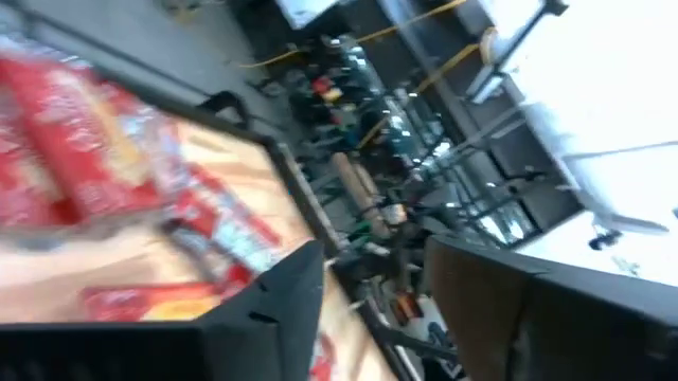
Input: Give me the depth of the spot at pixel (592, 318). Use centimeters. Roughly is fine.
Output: Roughly 4 centimeters.
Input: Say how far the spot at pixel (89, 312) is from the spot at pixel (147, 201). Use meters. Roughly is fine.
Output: Roughly 0.10 meters.
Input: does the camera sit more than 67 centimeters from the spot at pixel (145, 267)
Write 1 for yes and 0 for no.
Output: 0
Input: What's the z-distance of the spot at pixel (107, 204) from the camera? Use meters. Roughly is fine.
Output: Roughly 0.27 meters.
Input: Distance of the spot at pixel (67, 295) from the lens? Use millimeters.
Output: Roughly 234 millimeters.
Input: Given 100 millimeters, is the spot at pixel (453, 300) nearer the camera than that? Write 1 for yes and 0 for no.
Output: 1
